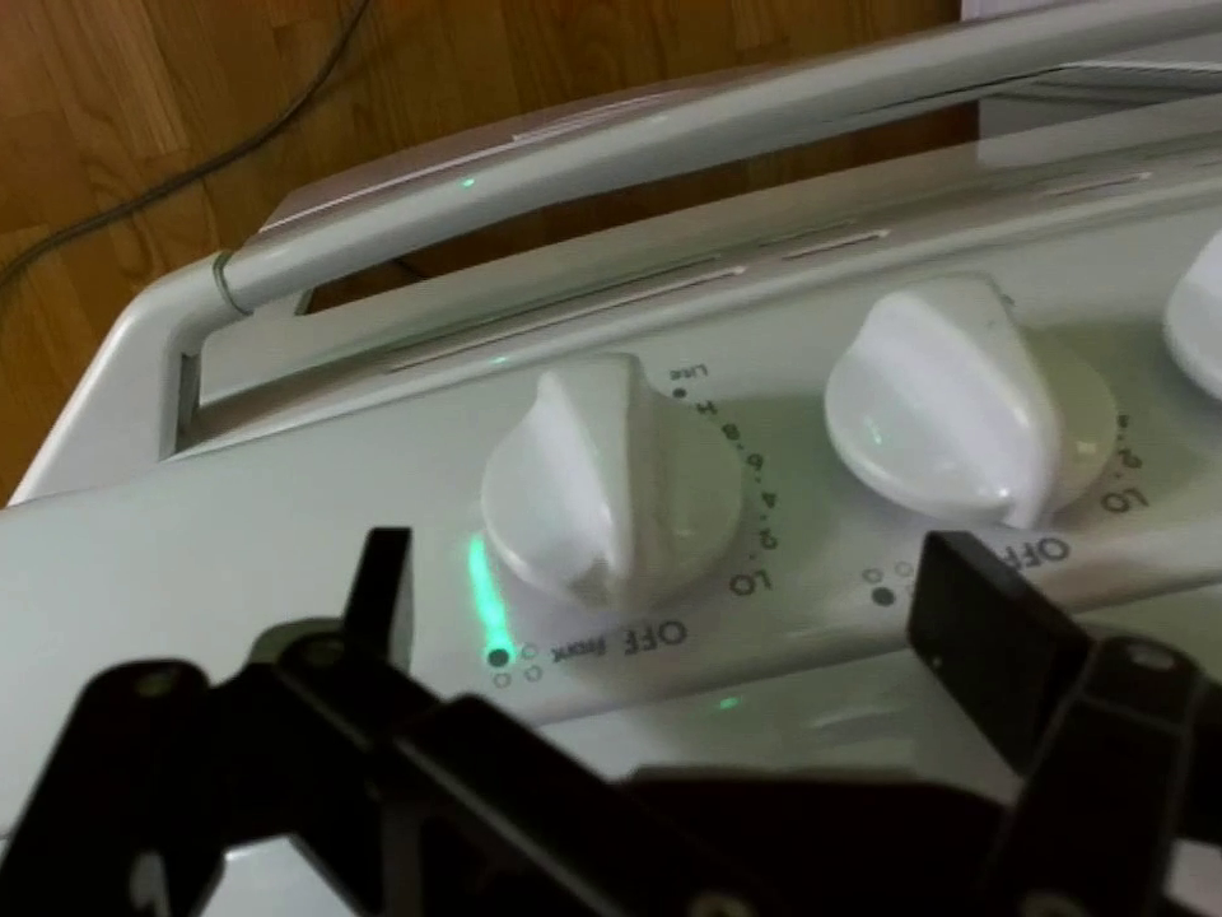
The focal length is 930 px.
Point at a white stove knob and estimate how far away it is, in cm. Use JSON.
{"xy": [970, 412], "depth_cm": 16.5}
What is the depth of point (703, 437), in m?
0.185
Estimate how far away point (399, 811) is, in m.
0.094
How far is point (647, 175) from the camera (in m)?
0.256
